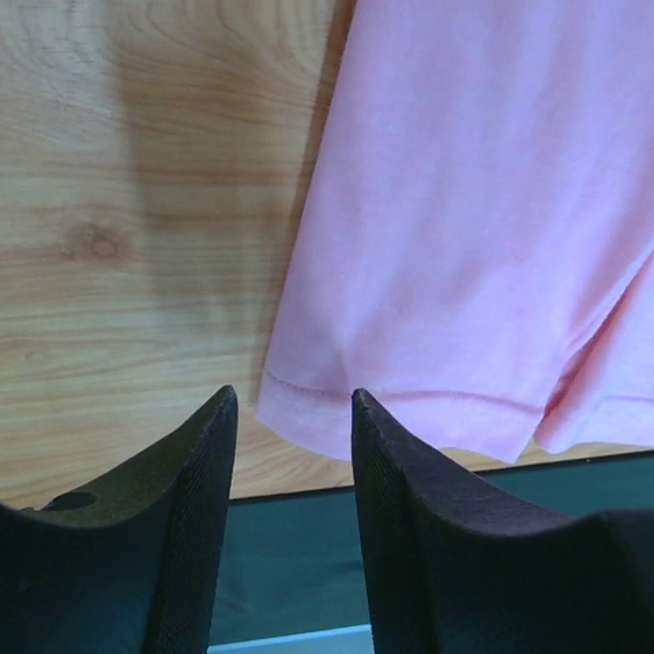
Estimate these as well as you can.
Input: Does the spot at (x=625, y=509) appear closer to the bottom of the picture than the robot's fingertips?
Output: Yes.
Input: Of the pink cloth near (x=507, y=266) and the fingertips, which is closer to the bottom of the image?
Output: The fingertips are nearer the bottom of the image than the pink cloth near (x=507, y=266).
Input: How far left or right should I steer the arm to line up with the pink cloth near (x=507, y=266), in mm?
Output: About 62 mm to the right, I think.
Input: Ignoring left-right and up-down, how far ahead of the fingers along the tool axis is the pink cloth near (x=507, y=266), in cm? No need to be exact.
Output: 3 cm ahead.
